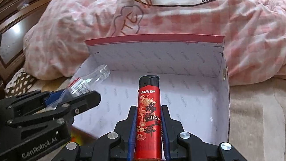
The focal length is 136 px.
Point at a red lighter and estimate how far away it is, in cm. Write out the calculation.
Pixel: (148, 116)
Opposite edges: (137, 118), (161, 118)
Apparent size = 161 - 137 = 24 px
True size ≈ 1.9 cm
Depth = focal length · true size / apparent size = 136 · 1.9 / 24 = 10.8 cm
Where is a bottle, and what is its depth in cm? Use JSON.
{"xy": [88, 81], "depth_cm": 15.2}
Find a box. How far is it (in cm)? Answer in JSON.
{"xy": [156, 57], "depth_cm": 24.7}
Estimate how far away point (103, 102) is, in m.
0.256
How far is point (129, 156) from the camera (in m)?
0.065
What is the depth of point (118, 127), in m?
0.088
